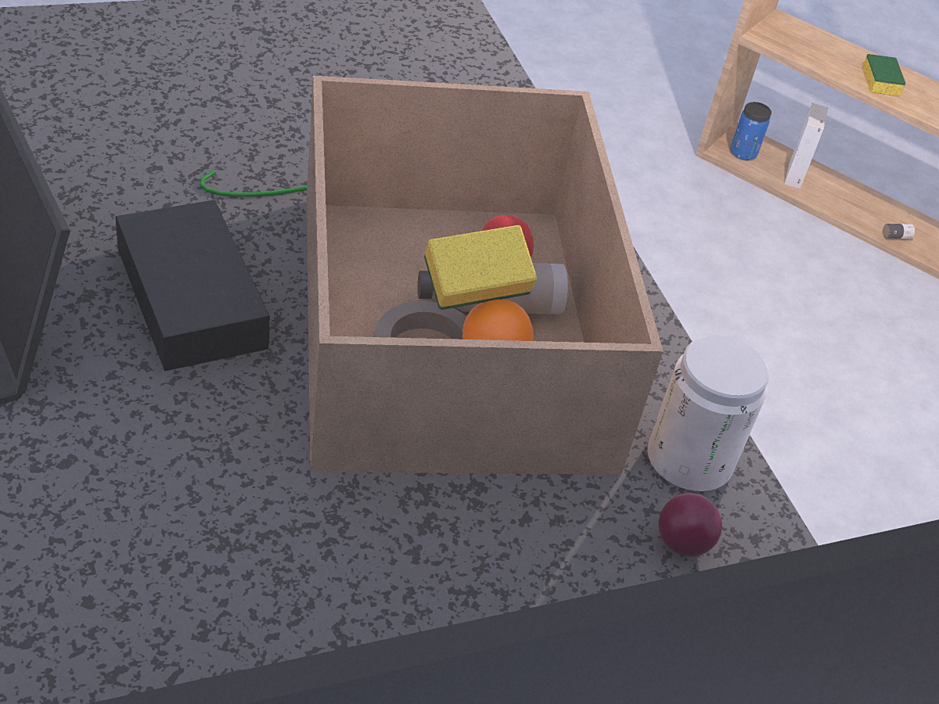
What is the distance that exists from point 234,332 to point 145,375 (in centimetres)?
9.5

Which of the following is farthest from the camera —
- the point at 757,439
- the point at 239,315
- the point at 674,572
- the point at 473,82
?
the point at 757,439

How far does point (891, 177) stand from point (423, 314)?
210.2 centimetres

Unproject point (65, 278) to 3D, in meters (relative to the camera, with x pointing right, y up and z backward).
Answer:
(-0.420, 0.077, -1.331)

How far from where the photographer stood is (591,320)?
1.335 meters

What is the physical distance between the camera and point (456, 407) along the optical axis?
1.149 meters

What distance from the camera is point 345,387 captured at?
1.116 meters

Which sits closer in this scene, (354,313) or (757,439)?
(354,313)

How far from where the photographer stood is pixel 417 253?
4.686ft

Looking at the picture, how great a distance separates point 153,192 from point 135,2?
1.334 feet

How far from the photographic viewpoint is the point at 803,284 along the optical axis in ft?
9.067

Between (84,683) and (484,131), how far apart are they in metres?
0.722

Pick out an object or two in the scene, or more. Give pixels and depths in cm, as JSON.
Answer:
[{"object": "box", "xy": [192, 285], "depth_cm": 128.0}, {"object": "ball", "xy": [690, 525], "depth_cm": 114.4}]

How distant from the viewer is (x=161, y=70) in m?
1.616

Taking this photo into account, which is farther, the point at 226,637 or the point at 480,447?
the point at 480,447

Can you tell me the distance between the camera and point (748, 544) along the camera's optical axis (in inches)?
47.33

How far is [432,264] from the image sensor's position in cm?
123.9

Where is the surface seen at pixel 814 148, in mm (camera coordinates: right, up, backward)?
(781, 462, -2901)
